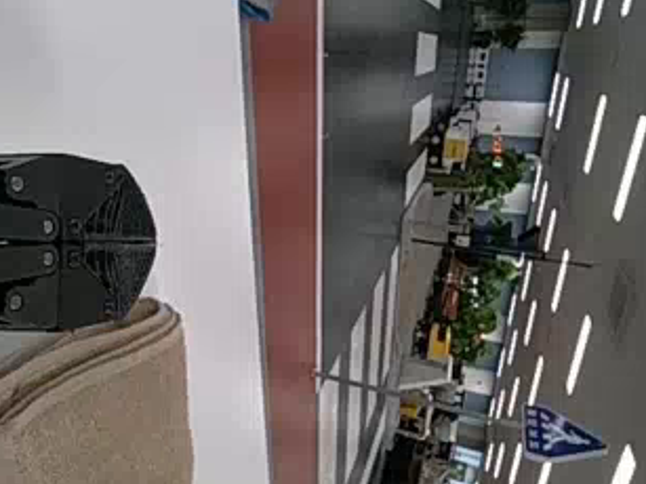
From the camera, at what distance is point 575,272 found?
24.798ft

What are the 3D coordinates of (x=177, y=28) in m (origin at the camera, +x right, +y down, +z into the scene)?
(-0.119, -0.174, 0.366)

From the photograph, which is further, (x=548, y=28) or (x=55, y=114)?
(x=548, y=28)

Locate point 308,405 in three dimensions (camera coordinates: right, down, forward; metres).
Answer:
(-0.128, 1.373, 3.826)

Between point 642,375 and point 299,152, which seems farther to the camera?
point 642,375

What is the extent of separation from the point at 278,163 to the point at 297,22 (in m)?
0.821

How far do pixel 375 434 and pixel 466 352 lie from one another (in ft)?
14.122

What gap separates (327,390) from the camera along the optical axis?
167.39 inches

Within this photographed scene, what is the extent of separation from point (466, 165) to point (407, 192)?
9.047ft

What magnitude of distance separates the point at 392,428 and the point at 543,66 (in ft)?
36.278

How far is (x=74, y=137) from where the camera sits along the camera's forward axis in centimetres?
29.3

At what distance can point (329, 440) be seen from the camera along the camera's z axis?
452.2 cm

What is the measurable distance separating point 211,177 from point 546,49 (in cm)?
1532.5

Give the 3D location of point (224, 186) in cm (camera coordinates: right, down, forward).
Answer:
(-10.2, -5.7, 46.6)

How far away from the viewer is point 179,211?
0.407 metres

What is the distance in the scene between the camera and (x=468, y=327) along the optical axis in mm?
10830

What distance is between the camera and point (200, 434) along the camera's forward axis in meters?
0.496

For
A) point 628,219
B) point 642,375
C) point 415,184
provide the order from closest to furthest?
point 642,375
point 628,219
point 415,184

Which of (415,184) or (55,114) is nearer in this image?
(55,114)

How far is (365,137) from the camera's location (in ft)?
14.133

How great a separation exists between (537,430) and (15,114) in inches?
137.94

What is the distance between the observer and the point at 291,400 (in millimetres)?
3493

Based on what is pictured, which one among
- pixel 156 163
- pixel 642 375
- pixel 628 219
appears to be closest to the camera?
pixel 156 163
